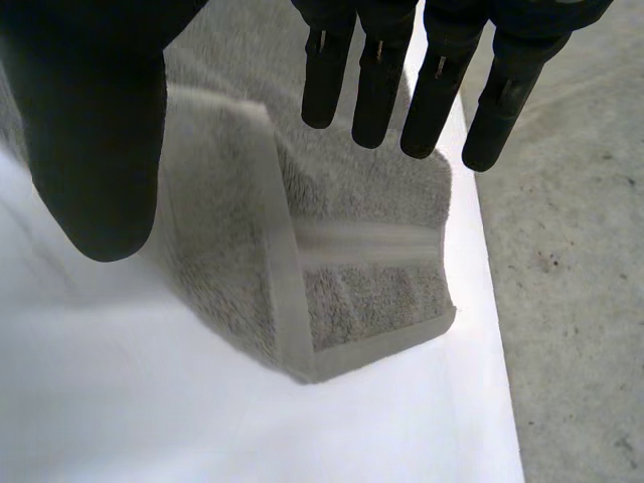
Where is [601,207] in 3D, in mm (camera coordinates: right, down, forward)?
(324, -35, 449)

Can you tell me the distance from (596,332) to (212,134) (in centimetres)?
46.2

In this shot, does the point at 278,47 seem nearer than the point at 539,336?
Yes

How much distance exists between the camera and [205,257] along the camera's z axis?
0.186 m

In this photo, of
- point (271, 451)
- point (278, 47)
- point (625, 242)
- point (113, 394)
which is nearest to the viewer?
point (113, 394)

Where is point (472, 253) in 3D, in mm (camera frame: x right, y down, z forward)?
(186, 18, 479)

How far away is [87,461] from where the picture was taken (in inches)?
5.51

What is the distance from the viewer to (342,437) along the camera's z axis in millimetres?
242

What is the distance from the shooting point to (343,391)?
0.814ft

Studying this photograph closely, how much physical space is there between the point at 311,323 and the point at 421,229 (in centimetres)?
17.9

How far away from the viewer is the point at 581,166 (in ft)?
1.533

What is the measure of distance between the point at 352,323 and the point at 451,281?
184 mm

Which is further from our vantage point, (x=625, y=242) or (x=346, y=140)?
(x=625, y=242)

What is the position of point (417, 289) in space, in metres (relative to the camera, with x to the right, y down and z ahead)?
(0.085, 0.044, 0.341)

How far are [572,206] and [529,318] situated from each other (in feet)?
0.472

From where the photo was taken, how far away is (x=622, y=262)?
1.412 feet

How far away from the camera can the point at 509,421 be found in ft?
1.540

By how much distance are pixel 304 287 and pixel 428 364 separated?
0.168 m

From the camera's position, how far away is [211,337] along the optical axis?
18.4cm

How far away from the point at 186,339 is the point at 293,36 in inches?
7.82

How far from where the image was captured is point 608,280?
17.20 inches

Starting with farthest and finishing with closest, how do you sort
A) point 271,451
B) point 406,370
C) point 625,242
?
point 625,242 > point 406,370 > point 271,451

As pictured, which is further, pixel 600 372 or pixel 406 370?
pixel 600 372
